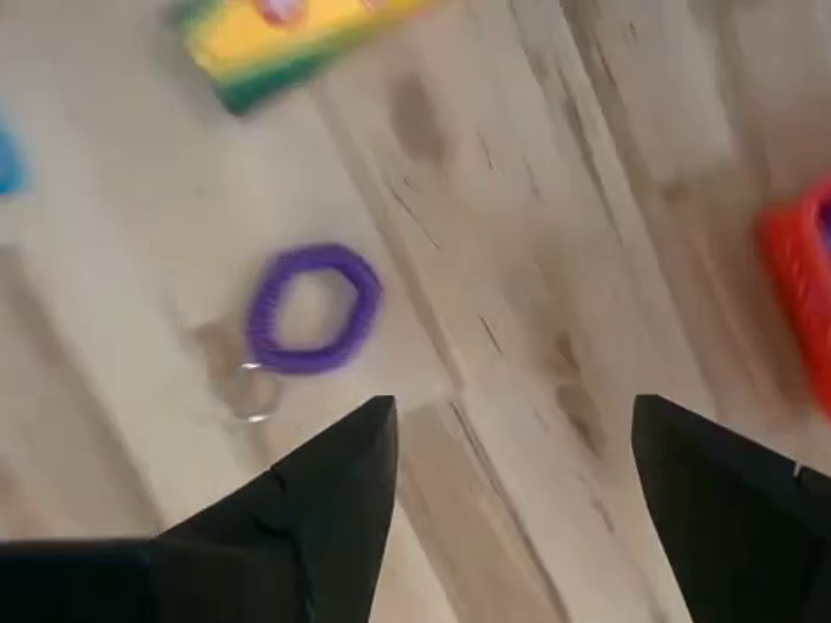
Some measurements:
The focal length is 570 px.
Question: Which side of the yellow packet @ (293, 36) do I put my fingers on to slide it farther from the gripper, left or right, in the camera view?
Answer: Right.

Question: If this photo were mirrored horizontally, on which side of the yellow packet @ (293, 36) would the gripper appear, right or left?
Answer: Left.

